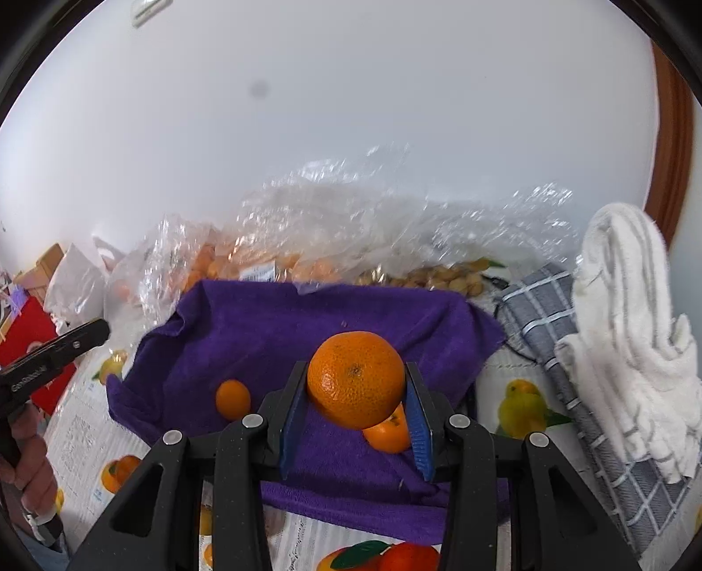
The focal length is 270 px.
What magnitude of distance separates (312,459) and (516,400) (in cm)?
17.9

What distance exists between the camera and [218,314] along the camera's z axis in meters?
0.32

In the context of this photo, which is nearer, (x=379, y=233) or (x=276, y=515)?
(x=276, y=515)

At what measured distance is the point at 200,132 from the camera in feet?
1.03

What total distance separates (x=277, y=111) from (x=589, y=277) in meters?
0.42

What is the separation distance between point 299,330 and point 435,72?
33.5cm

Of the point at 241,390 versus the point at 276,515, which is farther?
the point at 241,390

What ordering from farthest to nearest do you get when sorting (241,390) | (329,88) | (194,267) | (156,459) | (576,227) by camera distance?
1. (194,267)
2. (329,88)
3. (576,227)
4. (241,390)
5. (156,459)

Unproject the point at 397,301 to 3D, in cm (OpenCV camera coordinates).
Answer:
(4.6, 1.5, 26.9)

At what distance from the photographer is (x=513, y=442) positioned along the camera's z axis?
0.211ft

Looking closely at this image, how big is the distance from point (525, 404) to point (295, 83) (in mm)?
423

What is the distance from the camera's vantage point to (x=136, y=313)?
1.147ft

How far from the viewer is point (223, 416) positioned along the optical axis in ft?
0.64

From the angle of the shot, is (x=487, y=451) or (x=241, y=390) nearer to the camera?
(x=487, y=451)

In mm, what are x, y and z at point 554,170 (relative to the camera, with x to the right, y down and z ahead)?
(271, -159, 269)

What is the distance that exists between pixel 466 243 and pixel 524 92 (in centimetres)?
22.4

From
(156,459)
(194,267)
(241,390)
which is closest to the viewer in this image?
(156,459)

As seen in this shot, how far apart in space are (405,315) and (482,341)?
0.264 feet

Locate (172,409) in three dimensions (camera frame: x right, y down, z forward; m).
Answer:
(-0.179, 0.121, 0.210)

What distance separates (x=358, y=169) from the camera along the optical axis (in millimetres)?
271

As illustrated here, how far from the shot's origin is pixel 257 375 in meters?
0.24

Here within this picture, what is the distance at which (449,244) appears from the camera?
9.62 inches

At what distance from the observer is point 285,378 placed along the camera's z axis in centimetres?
23.7
